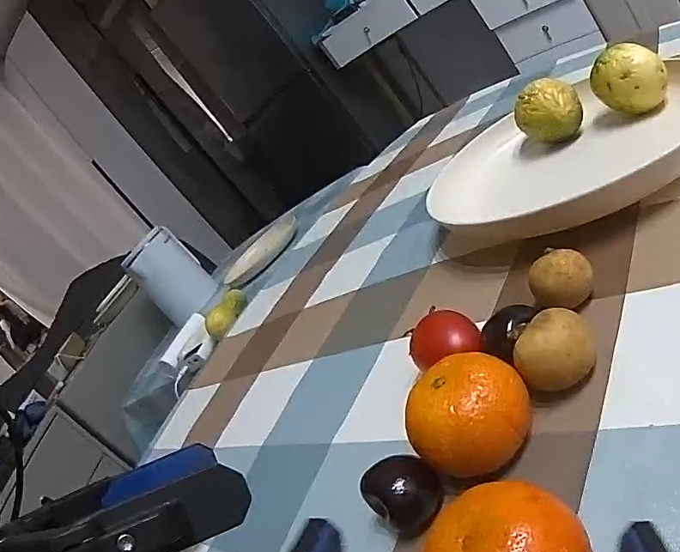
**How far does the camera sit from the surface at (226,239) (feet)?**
10.7

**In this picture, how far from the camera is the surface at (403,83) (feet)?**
7.7

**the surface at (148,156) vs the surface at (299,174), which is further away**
surface at (148,156)

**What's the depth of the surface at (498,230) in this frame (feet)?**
0.8

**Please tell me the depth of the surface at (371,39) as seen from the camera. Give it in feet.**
6.3

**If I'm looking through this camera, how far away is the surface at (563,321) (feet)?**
0.5

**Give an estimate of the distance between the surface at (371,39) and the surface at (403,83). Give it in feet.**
1.6

